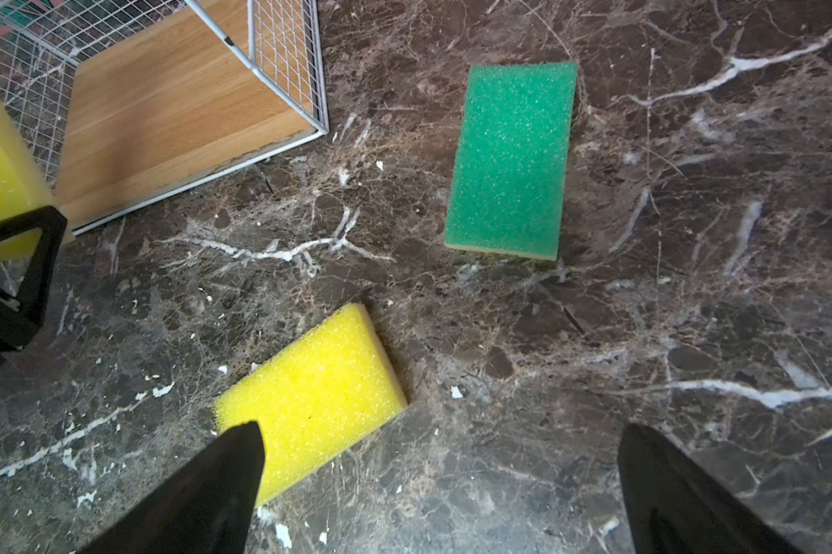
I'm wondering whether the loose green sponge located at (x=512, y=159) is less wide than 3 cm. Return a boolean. false
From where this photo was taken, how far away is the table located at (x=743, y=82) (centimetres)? The camera is 21.7 cm from the table located at (x=743, y=82).
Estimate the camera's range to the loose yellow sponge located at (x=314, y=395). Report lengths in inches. It's 8.8 in away.
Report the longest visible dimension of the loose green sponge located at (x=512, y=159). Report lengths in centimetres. It's 11.6 cm long.
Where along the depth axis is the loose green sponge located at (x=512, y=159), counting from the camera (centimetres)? The depth is 22.6 cm.
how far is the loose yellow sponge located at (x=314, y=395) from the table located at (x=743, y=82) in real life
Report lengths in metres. That's roughly 0.308 m.
